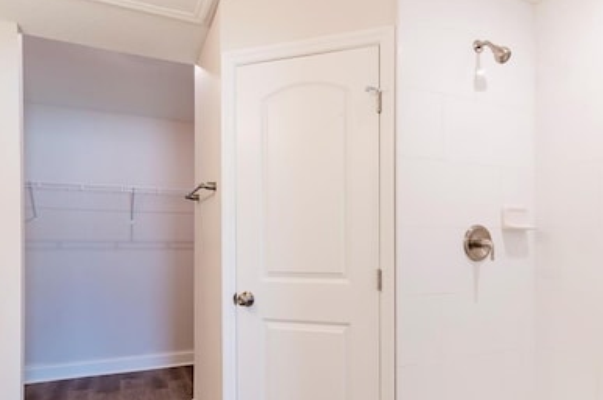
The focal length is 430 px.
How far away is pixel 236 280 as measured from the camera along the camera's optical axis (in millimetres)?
2005

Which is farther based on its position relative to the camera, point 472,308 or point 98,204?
point 98,204

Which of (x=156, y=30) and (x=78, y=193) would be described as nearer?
(x=156, y=30)

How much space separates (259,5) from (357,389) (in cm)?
176

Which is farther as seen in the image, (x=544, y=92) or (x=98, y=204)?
(x=98, y=204)

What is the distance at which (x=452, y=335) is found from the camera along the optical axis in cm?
175

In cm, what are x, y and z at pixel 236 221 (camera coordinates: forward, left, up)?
(203, 29, -11)

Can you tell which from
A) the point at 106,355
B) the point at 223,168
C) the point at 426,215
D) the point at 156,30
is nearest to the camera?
the point at 426,215

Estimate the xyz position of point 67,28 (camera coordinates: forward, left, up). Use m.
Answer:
(2.52, 1.21, 0.88)

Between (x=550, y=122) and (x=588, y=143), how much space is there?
0.22 metres

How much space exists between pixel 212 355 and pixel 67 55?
7.23ft

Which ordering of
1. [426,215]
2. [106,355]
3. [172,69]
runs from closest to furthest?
1. [426,215]
2. [172,69]
3. [106,355]

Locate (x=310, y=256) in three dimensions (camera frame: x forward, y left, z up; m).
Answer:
(1.88, -0.05, -0.25)

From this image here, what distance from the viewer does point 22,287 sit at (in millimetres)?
2447

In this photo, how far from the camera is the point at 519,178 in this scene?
6.41ft

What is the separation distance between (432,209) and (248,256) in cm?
85

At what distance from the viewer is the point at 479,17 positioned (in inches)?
76.8

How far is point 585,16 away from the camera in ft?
6.01

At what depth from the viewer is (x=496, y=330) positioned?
1.83 metres

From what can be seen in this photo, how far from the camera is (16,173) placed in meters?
2.46

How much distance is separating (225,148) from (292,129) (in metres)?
0.34

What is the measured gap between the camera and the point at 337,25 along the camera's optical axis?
1918 mm

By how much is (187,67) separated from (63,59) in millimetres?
785
